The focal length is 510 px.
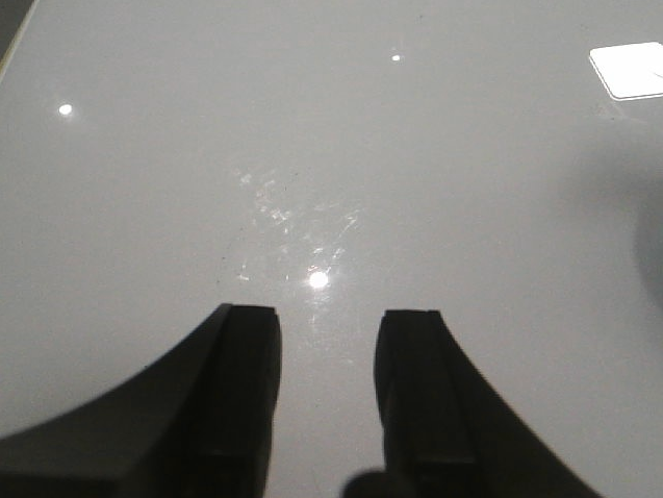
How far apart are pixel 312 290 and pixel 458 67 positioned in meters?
0.281

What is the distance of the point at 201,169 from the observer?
1.486ft

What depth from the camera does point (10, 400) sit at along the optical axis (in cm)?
34.9

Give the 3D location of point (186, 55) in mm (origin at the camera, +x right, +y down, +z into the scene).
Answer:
(-158, -211, 552)

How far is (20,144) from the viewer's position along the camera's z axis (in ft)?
1.622

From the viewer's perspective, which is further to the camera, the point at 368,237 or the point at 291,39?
the point at 291,39

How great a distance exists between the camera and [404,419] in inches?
3.29

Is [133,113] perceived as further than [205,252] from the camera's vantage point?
Yes

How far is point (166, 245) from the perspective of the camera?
40.9 cm

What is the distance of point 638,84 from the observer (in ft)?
1.513

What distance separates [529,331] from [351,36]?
36.5cm

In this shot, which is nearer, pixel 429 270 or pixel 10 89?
pixel 429 270

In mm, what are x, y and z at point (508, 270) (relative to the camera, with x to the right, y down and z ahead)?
(127, 15, 369)

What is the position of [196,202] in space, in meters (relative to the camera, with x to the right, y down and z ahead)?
(-0.115, -0.039, 0.432)

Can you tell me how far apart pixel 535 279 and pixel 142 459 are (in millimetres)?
344

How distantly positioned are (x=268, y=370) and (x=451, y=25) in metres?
0.532

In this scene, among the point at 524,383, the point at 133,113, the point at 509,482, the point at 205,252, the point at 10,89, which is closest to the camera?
the point at 509,482

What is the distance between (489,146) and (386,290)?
0.167 m

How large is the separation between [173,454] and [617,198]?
41.0 centimetres

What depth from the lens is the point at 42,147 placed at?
489 mm

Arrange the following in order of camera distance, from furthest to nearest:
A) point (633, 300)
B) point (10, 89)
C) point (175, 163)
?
point (10, 89) → point (175, 163) → point (633, 300)

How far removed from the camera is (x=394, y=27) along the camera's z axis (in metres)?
0.545

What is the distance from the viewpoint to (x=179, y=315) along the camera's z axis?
373 mm
